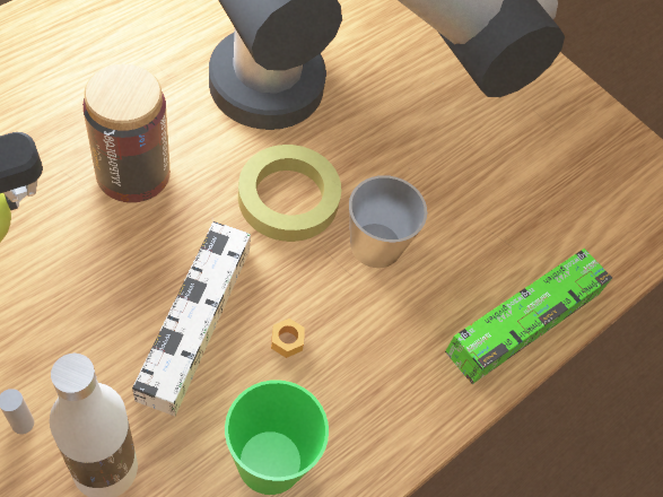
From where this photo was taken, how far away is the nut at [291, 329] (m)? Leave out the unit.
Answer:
0.902
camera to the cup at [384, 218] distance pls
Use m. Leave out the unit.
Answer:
0.979
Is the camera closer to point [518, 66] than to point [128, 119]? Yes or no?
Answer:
No
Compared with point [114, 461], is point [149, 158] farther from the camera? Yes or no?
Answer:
Yes
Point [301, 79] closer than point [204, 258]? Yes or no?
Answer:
No
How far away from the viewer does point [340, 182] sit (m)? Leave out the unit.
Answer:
0.986
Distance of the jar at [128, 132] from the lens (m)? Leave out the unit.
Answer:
0.861
